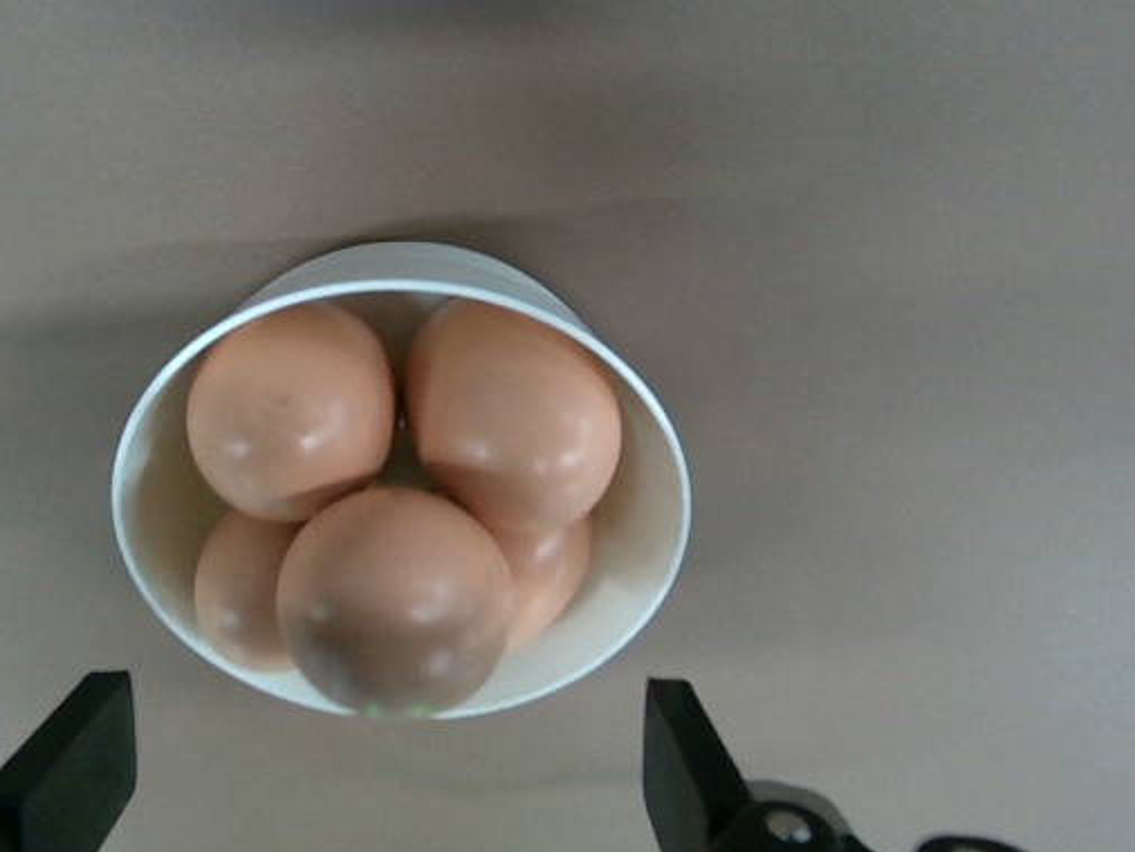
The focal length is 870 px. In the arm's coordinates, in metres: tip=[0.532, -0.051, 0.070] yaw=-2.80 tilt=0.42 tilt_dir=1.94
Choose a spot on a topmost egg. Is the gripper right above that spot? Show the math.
Topmost egg: pixel (395, 597)
Where the gripper would land: (397, 694)
Error right in the picture: about 0.001 m
Error up in the picture: about 0.020 m
Picture right, in the arm's axes = (cos(yaw), sin(yaw)) = (cos(-2.80), sin(-2.80)) = (-0.942, -0.335)
Picture up, in the arm's axes = (-sin(yaw), cos(yaw)) = (0.335, -0.942)
Move = error right * picture right + error up * picture up = 0.001 * (-0.942, -0.335) + 0.020 * (0.335, -0.942) = (0.006, -0.019) m
New position = tip + move = (0.532, -0.051) + (0.006, -0.019) = (0.538, -0.070) m
Distance to move = sqrt(0.006^2 + (-0.019)^2) = 0.01992 m
Lined up (within 0.02 m)? 0.01992 < 0.02, so yes
